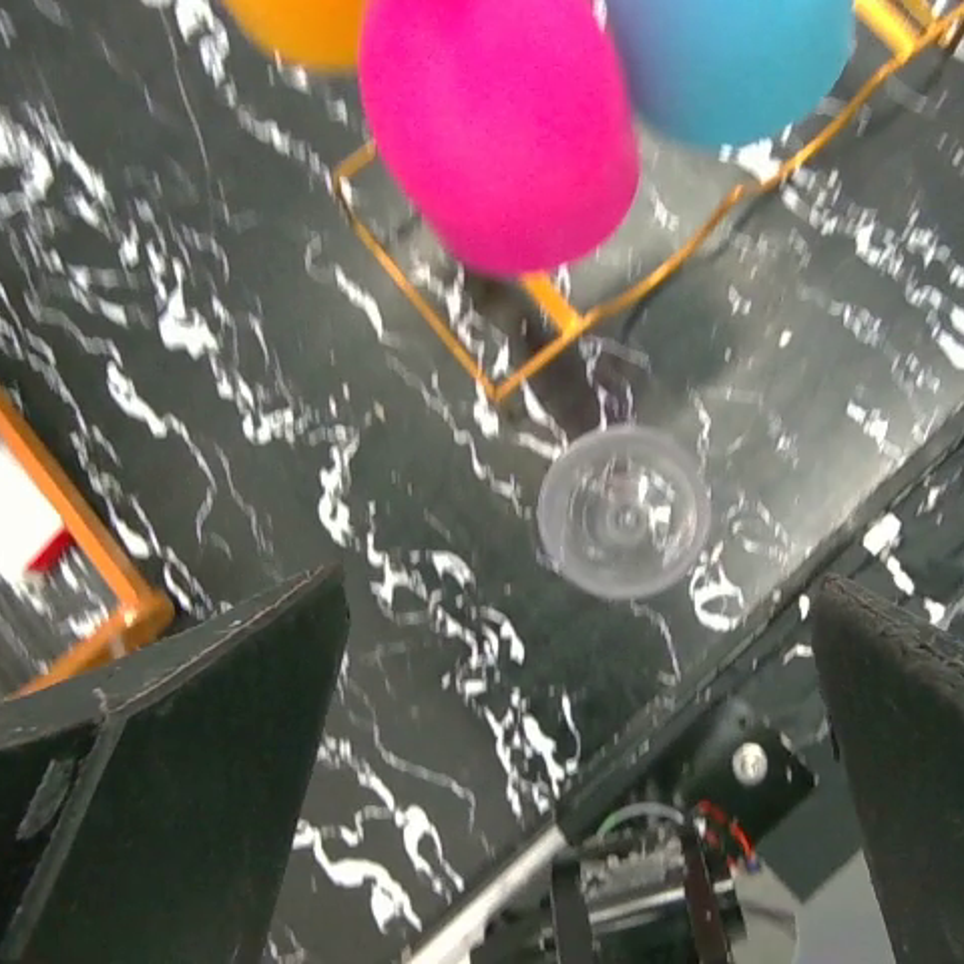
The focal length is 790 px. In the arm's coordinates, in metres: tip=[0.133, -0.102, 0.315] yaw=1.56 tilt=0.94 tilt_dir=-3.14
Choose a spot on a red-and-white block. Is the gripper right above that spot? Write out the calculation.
Red-and-white block: at (7, 517)
Spot straight below the gripper: (596, 559)
Error right in the image ≈ -0.339 m
Error up in the image ≈ 0.024 m
Image right, in the arm's axes = (cos(yaw), sin(yaw)) = (cos(1.56), sin(1.56)) = (0.011, 1.000)
Image up, in the arm's axes = (-sin(yaw), cos(yaw)) = (-1.000, 0.011)
Move = error right * image right + error up * image up = -0.339 * (0.011, 1.000) + 0.024 * (-1.000, 0.011) = (-0.028, -0.339) m
Goal = tip + move = (0.133, -0.102) + (-0.028, -0.339) = (0.105, -0.441) m
Distance to move = sqrt((-0.028)^2 + (-0.339)^2) = 0.340 m
Lined up (within 0.02 m)? 0.340 >= 0.02, so no
